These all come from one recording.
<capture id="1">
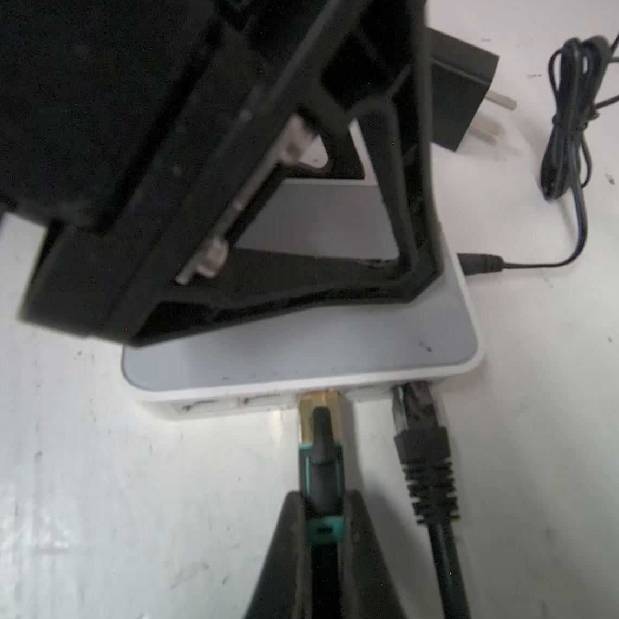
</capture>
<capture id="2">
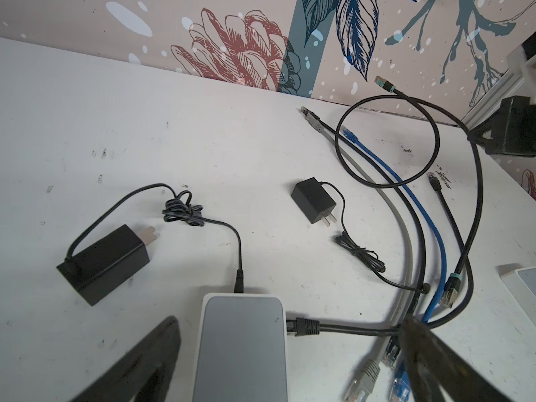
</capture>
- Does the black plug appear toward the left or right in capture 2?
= left
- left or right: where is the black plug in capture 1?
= right
